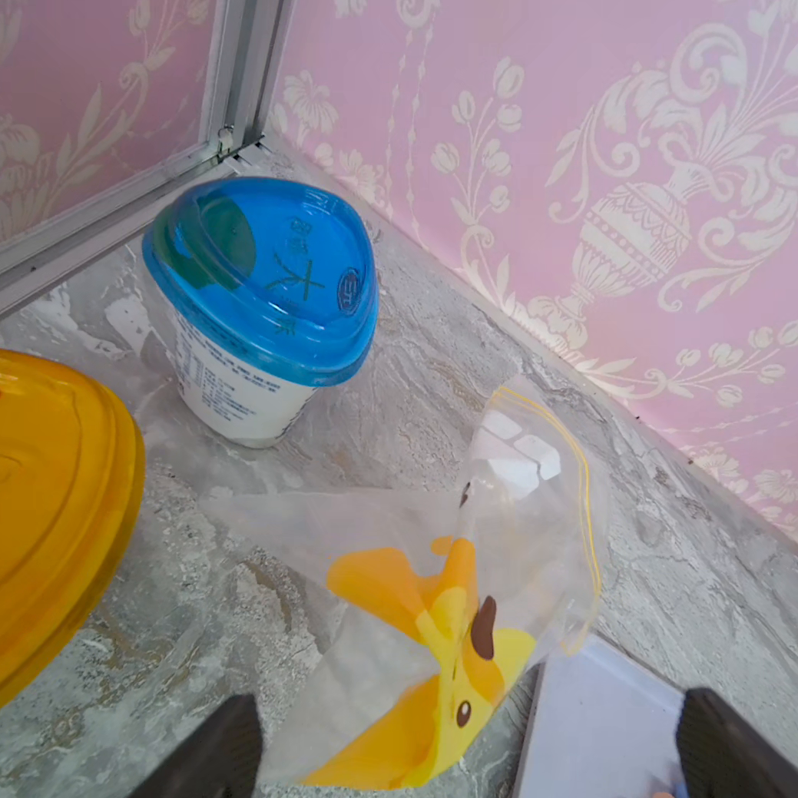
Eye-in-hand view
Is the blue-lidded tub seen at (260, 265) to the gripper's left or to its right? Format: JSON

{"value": "left"}

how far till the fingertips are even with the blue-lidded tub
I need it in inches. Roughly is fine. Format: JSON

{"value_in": 7}

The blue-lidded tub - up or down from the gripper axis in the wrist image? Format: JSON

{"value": "up"}

